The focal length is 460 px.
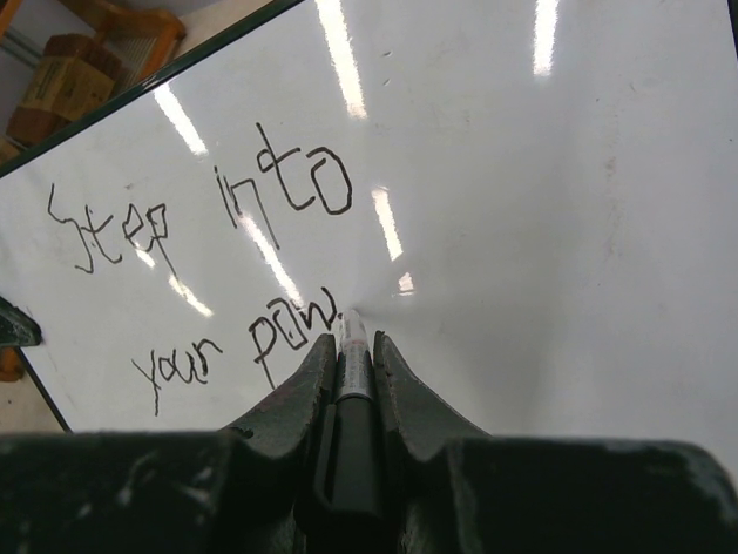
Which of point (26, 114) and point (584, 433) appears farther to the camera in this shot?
point (26, 114)

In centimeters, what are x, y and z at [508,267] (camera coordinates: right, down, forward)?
(6.0, -0.4, 19.7)

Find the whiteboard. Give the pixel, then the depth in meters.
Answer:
(547, 195), 0.184 meters

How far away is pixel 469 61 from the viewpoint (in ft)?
0.576

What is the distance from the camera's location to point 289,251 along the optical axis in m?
0.226

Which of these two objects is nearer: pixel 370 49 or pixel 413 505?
pixel 413 505

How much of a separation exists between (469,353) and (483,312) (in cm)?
2.3

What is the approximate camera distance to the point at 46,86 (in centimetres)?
57.8

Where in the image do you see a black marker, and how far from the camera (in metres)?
(352, 383), 0.109 metres

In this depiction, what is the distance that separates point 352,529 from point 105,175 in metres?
0.242

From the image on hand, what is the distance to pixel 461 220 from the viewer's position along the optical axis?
196 millimetres

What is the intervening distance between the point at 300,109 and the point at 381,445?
158 mm

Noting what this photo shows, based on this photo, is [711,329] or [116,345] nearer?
[711,329]

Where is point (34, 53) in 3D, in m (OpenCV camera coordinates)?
(-0.466, -0.312, 0.639)

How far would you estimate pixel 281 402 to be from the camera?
92 millimetres

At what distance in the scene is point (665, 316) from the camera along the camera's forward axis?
18.8cm

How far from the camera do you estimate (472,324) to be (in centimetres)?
21.4

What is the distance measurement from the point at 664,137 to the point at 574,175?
0.108ft

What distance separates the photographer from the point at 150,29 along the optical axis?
61.3 centimetres
